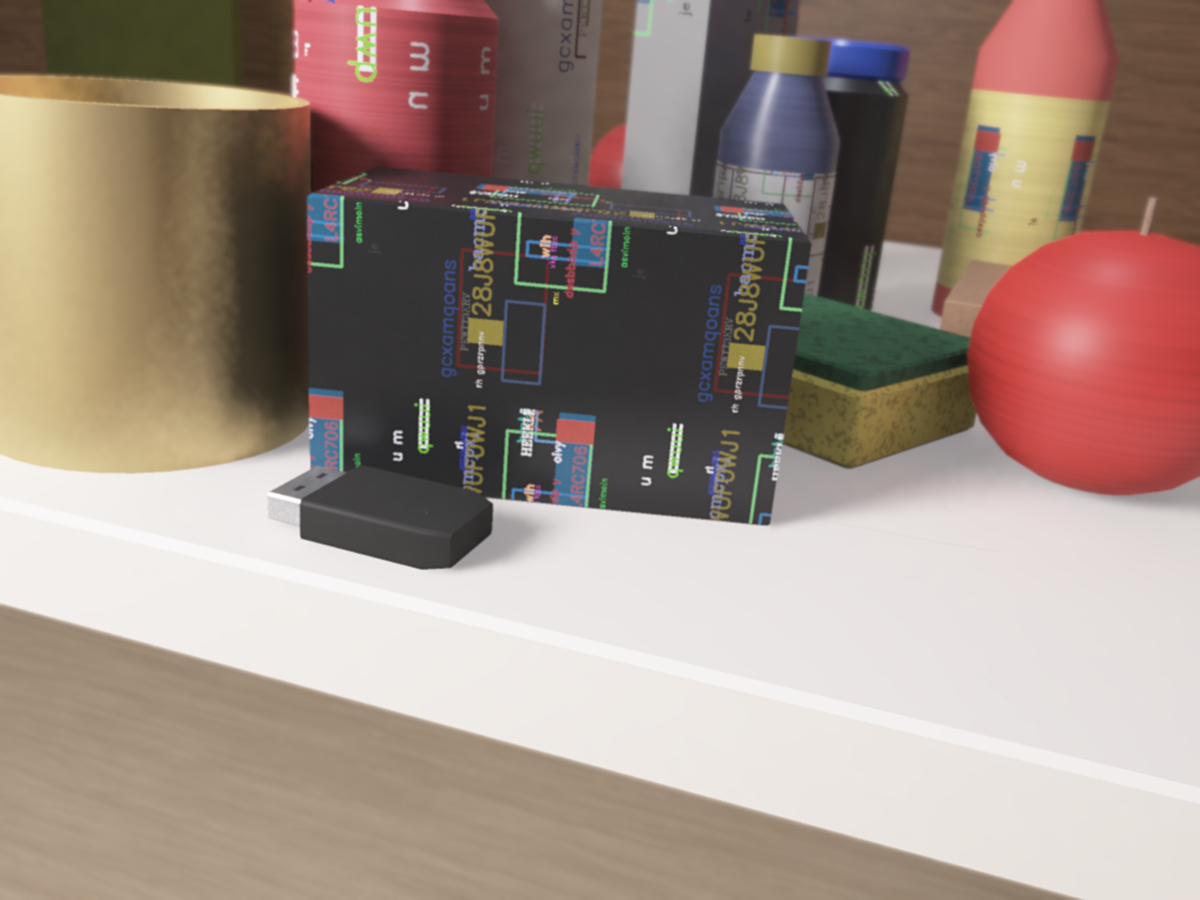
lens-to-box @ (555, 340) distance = 27.4 centimeters
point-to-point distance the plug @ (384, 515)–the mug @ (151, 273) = 8.6 centimeters
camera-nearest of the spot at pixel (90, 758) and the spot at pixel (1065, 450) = the spot at pixel (1065, 450)
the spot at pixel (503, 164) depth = 38.0 centimeters
